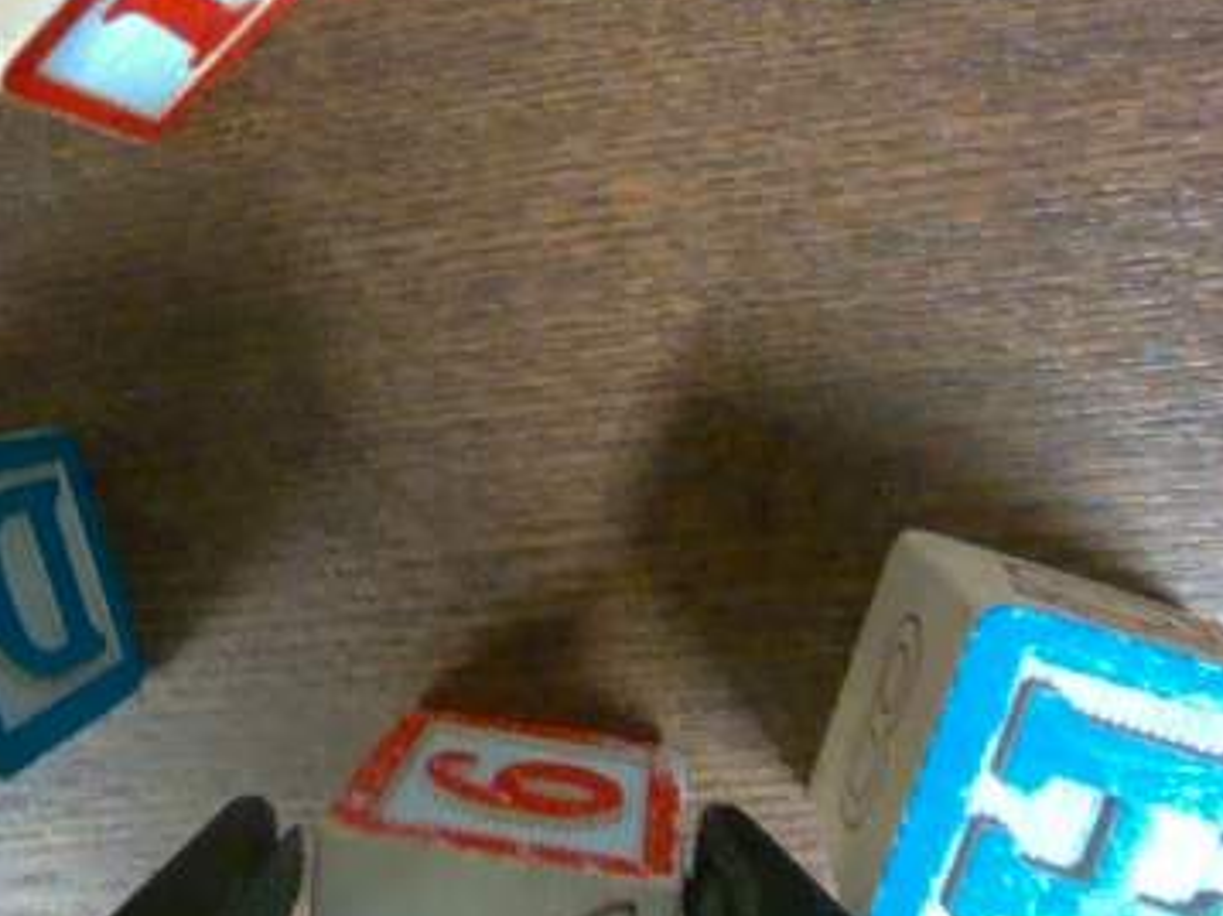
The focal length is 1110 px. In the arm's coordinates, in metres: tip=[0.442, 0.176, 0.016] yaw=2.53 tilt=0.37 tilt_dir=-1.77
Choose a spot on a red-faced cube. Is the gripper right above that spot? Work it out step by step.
Red-faced cube: at (500, 832)
Going straight down, the gripper lands at: (476, 857)
Gap right in the image ≈ 0.003 m
Gap up in the image ≈ 0.005 m
Image right, in the arm's axes = (cos(yaw), sin(yaw)) = (cos(2.53), sin(2.53)) = (-0.819, 0.574)
Image up, in the arm's axes = (-sin(yaw), cos(yaw)) = (-0.574, -0.819)
Move = gap right × image right + gap up × image up = 0.003 × (-0.819, 0.574) + 0.005 × (-0.574, -0.819) = (-0.005, -0.002) m
Target = tip + move = (0.442, 0.176) + (-0.005, -0.002) = (0.437, 0.174) m
Length of the move = √((-0.005)² + (-0.002)²) = 0.005 m
Lined up (within 0.02 m)? 0.005 < 0.02, so yes
